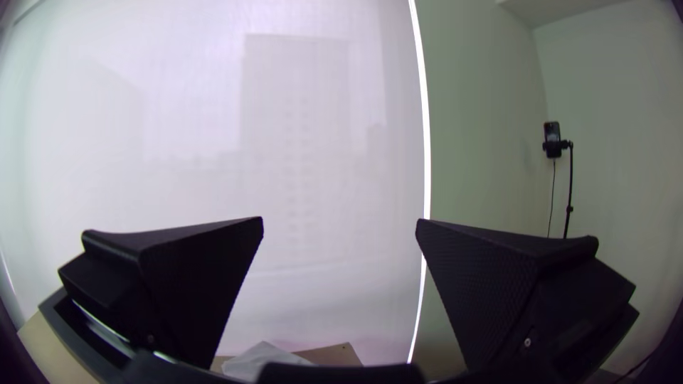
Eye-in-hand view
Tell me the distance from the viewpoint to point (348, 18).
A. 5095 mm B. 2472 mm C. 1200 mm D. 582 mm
D.
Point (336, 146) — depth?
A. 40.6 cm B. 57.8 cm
B.
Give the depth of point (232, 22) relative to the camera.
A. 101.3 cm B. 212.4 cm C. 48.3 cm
C.
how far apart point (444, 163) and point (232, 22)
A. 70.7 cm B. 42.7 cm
A.
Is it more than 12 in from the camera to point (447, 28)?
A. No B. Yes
B.
